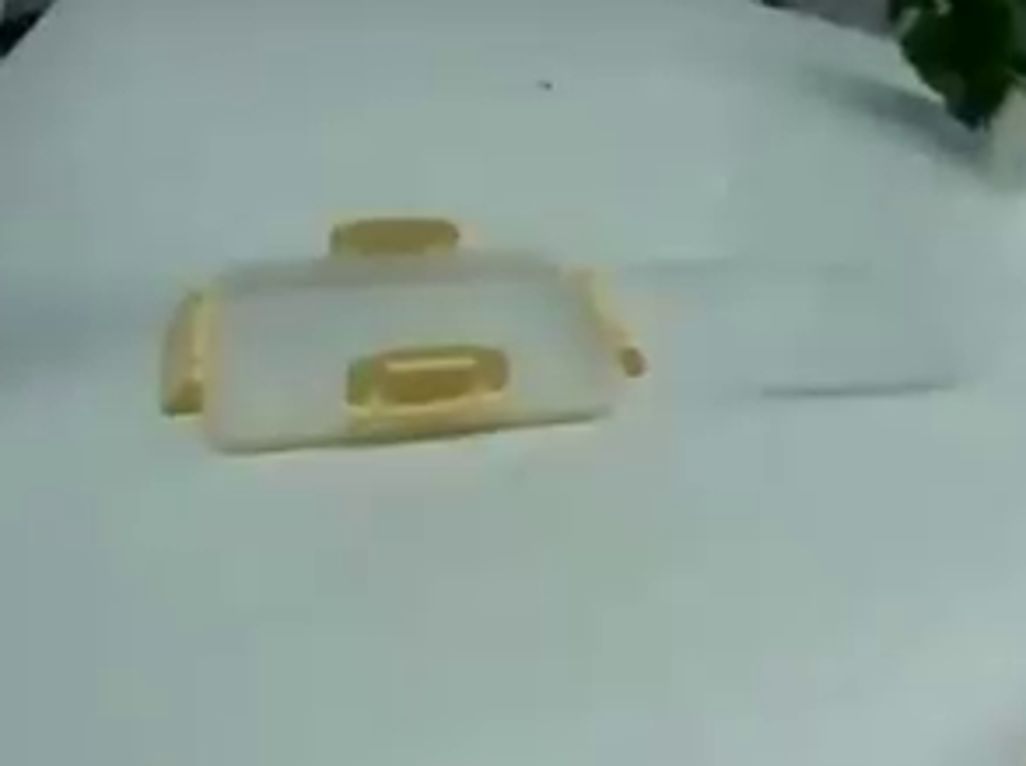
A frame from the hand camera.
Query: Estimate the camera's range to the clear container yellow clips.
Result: 12.5 inches
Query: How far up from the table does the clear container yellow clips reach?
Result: 1.4 inches
